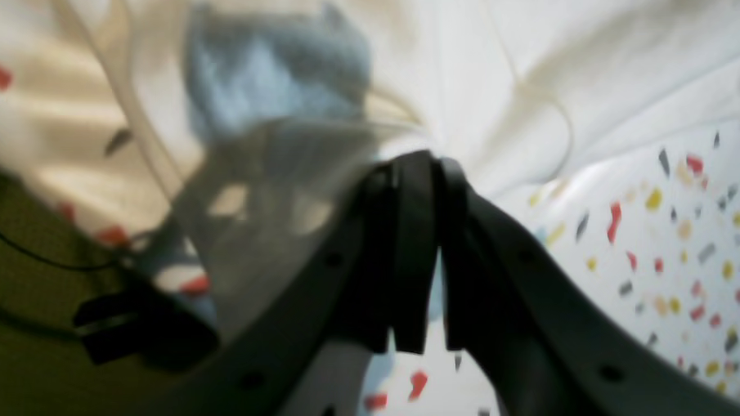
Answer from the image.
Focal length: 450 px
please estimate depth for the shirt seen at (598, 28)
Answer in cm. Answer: 15.9 centimetres
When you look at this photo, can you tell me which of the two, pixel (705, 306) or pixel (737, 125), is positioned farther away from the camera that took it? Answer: pixel (705, 306)
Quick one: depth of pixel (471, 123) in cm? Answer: 14.9 centimetres
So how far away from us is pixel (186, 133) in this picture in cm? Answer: 12.0 centimetres
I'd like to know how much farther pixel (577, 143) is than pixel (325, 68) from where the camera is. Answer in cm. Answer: 3.4 centimetres
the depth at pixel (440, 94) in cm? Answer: 14.0 centimetres
